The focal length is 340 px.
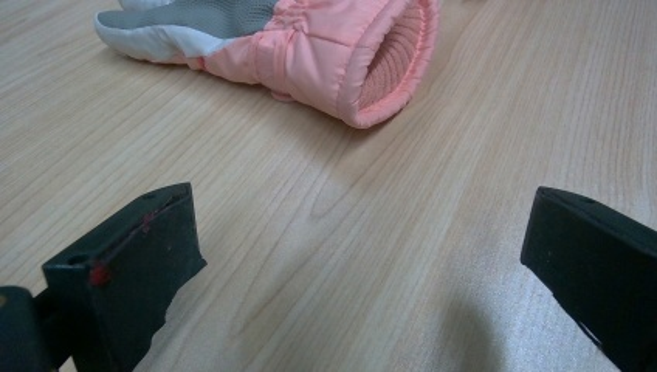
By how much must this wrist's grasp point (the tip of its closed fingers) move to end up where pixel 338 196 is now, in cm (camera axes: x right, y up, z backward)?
(-0.6, 0.4, -2.4)

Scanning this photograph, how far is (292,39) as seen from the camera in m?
0.145

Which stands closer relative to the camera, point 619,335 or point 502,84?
point 619,335

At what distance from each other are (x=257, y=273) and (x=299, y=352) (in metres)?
0.031

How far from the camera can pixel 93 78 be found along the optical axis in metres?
0.200

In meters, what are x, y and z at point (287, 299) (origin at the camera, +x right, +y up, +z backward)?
(-0.014, -0.038, -0.114)

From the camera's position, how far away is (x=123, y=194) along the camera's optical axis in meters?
0.146

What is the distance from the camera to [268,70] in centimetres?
15.5

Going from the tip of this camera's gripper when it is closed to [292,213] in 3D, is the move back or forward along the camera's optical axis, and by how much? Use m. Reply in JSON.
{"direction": "forward", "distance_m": 0.021}

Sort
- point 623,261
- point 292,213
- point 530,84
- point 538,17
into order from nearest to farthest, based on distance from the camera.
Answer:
point 623,261 → point 292,213 → point 530,84 → point 538,17

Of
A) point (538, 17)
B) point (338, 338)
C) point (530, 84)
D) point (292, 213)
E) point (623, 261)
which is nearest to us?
point (623, 261)

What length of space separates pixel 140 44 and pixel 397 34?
0.469ft

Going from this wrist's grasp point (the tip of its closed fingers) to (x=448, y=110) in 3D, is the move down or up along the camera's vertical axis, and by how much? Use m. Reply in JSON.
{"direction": "up", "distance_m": 0.044}

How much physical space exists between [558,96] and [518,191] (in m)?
0.066

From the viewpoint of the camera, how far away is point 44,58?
0.712 feet

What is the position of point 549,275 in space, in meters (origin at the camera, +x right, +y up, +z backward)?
(0.054, -0.022, -0.081)

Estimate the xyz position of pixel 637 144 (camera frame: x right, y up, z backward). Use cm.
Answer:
(13.2, 1.8, -14.2)

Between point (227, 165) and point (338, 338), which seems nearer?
point (338, 338)

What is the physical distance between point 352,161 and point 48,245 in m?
0.128

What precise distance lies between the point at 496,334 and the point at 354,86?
98mm

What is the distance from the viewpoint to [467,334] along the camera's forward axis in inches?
4.09

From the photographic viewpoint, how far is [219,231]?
0.132 meters

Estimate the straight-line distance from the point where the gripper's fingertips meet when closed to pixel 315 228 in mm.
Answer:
23

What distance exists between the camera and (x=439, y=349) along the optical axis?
0.102 meters

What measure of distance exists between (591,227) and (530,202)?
6.7 cm

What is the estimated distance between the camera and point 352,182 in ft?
0.463

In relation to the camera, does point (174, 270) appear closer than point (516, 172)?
Yes
